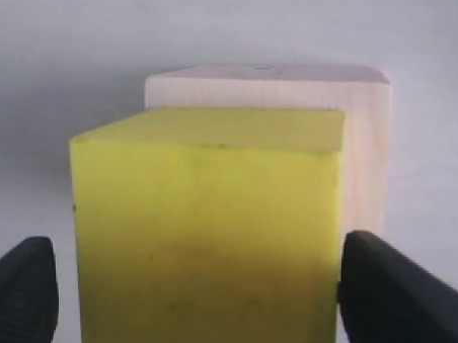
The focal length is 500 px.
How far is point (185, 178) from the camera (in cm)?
10.6
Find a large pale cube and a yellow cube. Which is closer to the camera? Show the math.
Large pale cube: at (304, 105), depth ≈ 15.4 cm
Yellow cube: at (208, 252), depth ≈ 10.7 cm
Comparison: 10.7 < 15.4
Answer: yellow cube
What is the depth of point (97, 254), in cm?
11.5
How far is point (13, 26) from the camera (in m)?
0.273
